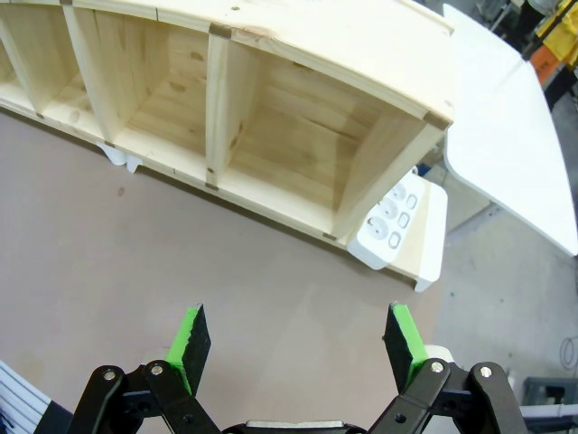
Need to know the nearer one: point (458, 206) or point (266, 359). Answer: point (266, 359)
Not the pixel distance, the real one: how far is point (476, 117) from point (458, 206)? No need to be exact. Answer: 43 inches
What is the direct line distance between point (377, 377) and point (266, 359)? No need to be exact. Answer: 7 inches
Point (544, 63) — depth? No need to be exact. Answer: 78 inches
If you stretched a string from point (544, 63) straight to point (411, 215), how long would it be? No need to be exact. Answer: 113 inches
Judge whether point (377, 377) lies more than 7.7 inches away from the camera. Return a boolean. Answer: true
